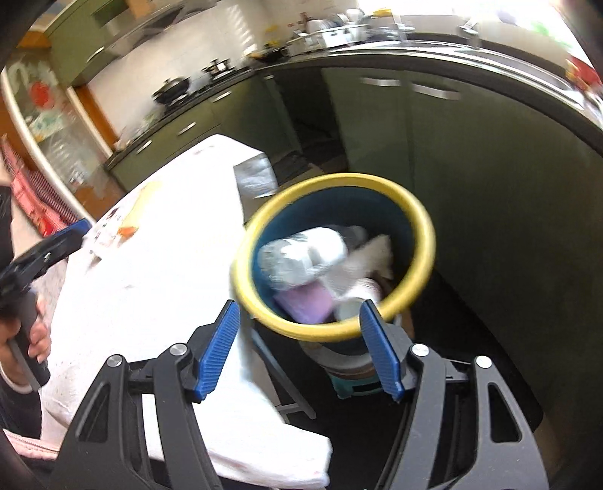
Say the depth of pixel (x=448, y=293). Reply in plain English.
The estimated depth of pixel (x=448, y=293) from the camera is 73.2 cm.

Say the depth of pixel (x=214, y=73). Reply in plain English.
The estimated depth of pixel (x=214, y=73) from the camera is 131.6 cm.

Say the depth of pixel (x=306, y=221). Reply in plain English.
The estimated depth of pixel (x=306, y=221) from the camera is 35.5 cm.

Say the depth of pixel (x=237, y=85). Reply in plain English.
The estimated depth of pixel (x=237, y=85) from the camera is 126.0 cm.

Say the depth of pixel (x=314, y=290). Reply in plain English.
The estimated depth of pixel (x=314, y=290) from the camera is 29.0 cm.

